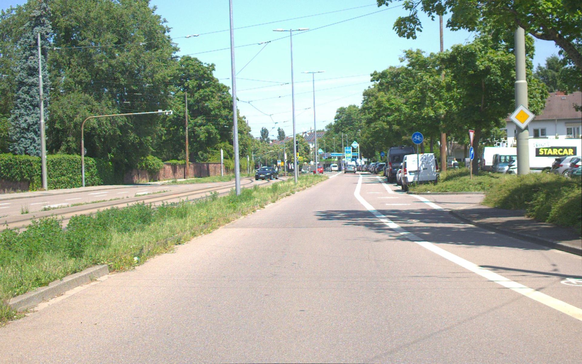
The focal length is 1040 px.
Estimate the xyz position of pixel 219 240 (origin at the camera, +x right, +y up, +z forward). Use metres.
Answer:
(-1.33, -1.17, 19.72)

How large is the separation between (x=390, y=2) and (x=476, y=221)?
6041 millimetres

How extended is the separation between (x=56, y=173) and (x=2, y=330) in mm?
62153

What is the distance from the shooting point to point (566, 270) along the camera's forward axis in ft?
46.8

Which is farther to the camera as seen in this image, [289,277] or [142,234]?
[142,234]

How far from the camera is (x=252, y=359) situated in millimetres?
8114

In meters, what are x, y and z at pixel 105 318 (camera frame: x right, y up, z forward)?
(-1.80, -1.37, 10.17)

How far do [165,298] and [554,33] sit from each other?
1632 cm

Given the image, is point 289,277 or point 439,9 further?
point 439,9

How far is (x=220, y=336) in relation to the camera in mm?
9209

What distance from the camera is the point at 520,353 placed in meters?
8.33

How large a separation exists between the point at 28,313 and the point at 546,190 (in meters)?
17.4

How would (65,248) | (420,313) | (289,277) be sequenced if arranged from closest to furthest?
(420,313)
(289,277)
(65,248)

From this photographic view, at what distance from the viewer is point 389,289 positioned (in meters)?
12.4

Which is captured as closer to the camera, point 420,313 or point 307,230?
point 420,313

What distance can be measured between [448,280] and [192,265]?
3961 mm

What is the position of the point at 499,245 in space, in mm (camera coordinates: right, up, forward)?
(3739, -1184, 18495)

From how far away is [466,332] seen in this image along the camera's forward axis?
9.38m

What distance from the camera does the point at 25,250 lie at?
1554 centimetres

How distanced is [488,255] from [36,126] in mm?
62360

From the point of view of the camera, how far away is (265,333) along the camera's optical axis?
9.33 m

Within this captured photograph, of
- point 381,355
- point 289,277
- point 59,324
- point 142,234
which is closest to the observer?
point 381,355

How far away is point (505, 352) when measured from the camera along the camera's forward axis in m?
8.36
